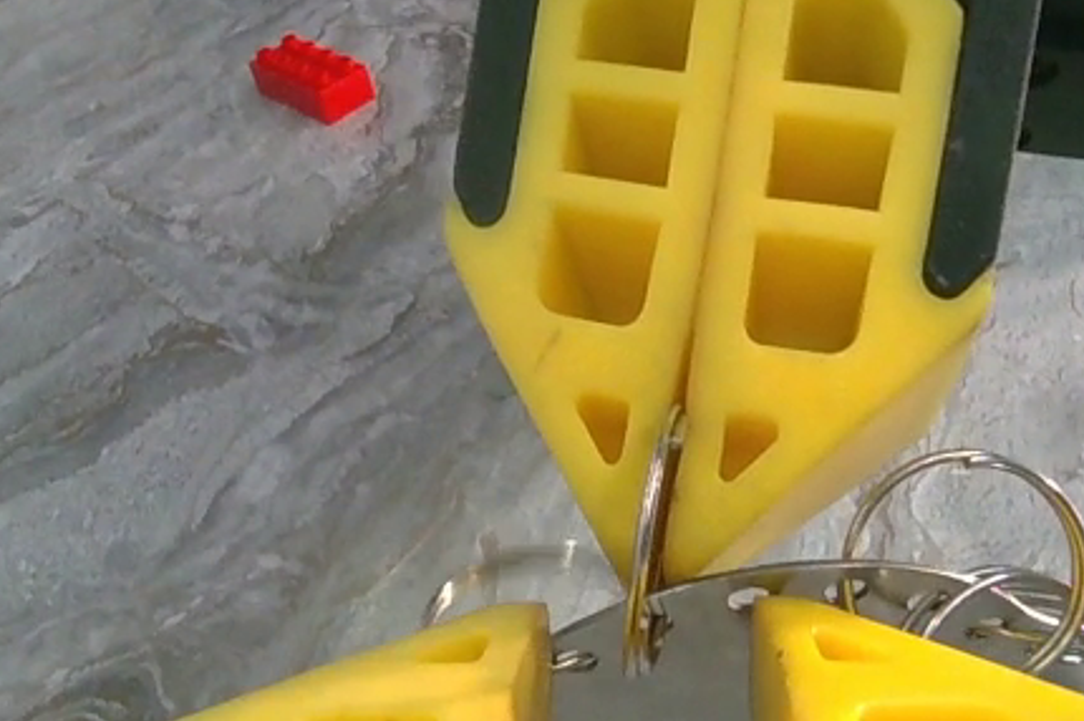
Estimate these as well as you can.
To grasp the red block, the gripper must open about 3.5cm.
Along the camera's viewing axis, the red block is 50.6cm out.
